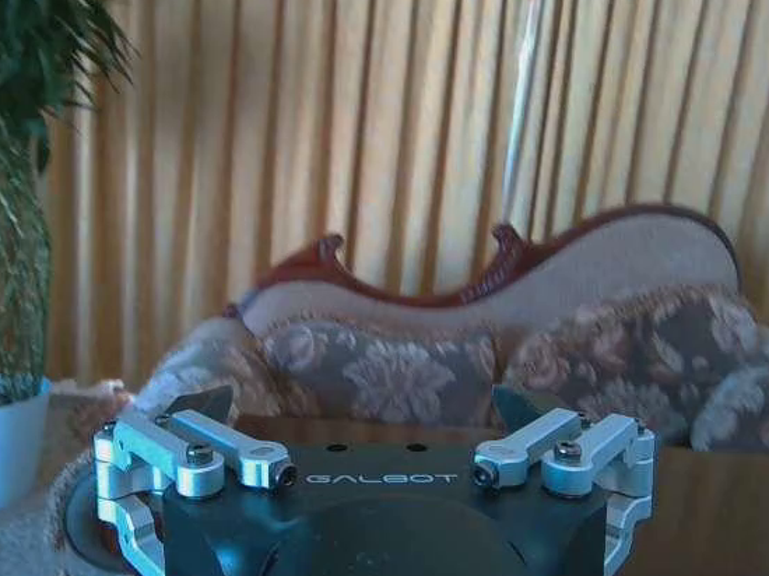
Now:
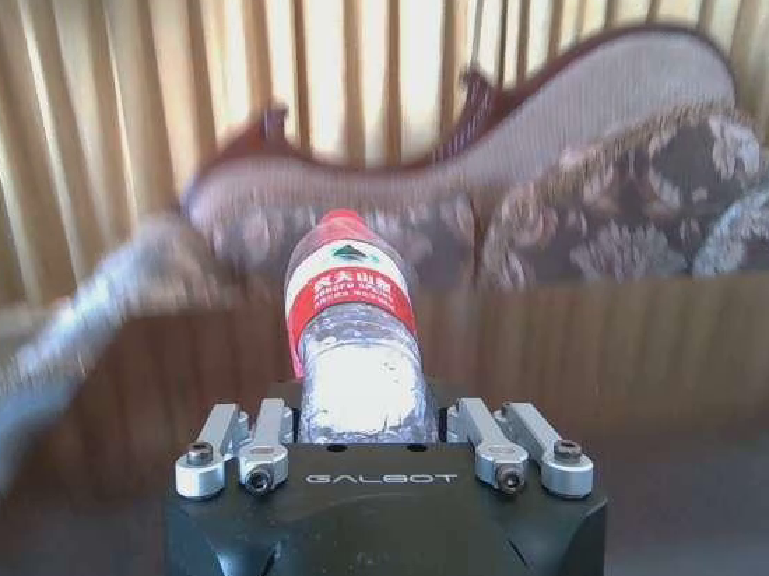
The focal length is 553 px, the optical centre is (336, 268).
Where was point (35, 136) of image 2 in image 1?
[117, 232]
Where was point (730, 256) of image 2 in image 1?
[724, 424]
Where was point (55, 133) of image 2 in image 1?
[134, 232]
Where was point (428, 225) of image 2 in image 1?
[453, 357]
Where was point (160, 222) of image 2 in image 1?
[220, 325]
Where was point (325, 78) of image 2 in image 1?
[374, 215]
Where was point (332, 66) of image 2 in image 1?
[381, 205]
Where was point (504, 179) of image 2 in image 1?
[524, 324]
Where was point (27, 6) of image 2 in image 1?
[134, 129]
